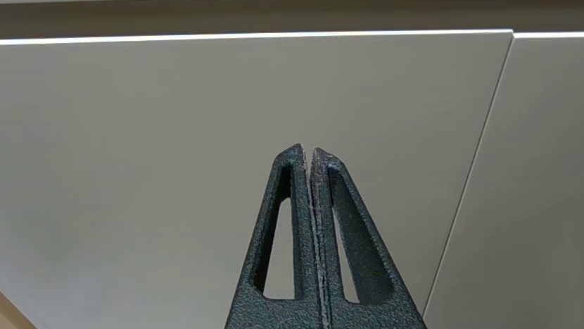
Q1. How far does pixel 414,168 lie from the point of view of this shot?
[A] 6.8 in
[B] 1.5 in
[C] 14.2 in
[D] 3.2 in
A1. C

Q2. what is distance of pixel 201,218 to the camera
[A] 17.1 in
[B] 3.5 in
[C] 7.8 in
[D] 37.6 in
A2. A

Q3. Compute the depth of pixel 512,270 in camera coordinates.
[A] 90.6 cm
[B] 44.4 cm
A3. B

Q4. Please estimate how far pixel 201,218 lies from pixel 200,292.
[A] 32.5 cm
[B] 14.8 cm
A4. B

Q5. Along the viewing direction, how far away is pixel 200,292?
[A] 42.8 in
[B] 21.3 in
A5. B

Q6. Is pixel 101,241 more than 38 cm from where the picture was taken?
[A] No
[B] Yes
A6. B

